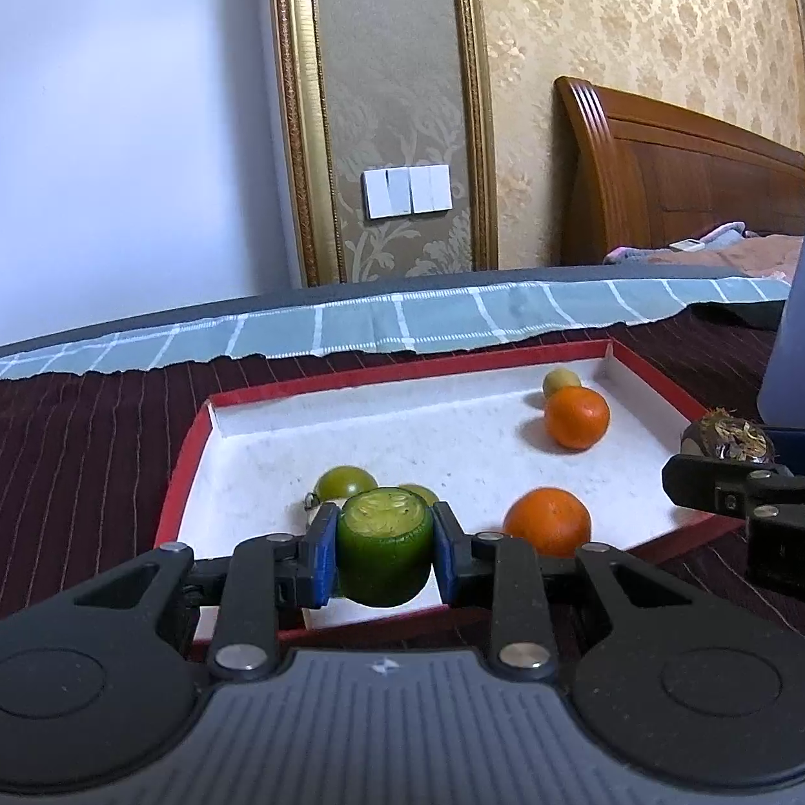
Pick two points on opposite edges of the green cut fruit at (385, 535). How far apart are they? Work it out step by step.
True size ≈ 3.7 cm
Endpoints: (385, 487), (385, 607)
Apparent size = 607 - 487 = 120 px
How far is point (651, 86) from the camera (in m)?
1.002
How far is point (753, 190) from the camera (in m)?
1.205
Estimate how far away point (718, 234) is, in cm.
110.1
